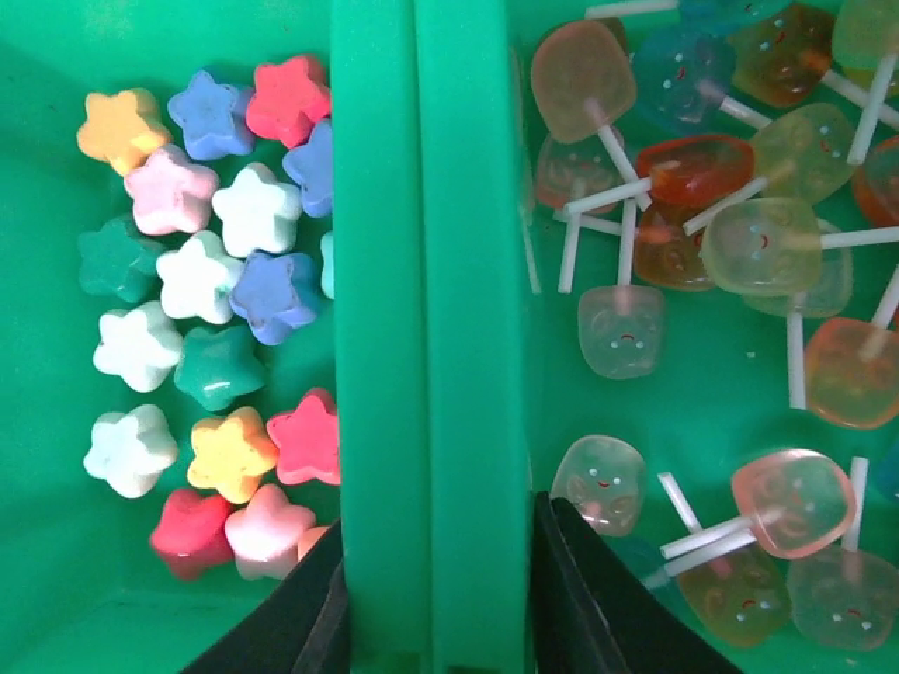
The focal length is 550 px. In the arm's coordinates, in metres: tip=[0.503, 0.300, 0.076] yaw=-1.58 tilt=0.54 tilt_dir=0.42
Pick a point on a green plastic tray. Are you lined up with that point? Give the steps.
Green plastic tray: pixel (516, 393)
Spot straight below the gripper: (455, 534)
Gap right in the picture ≈ 0.014 m
Gap up in the picture ≈ 0.025 m
Picture right, in the arm's axes = (cos(yaw), sin(yaw)) = (cos(-1.58), sin(-1.58)) = (-0.009, -1.000)
Picture up, in the arm's axes = (-sin(yaw), cos(yaw)) = (1.000, -0.009)
Move = gap right × picture right + gap up × picture up = 0.014 × (-0.009, -1.000) + 0.025 × (1.000, -0.009) = (0.025, -0.014) m
Target = tip + move = (0.503, 0.300) + (0.025, -0.014) = (0.528, 0.286) m
Distance to move = √(0.025² + (-0.014)²) = 0.029 m
Lined up (within 0.02 m)? 0.029 ≥ 0.02, so no
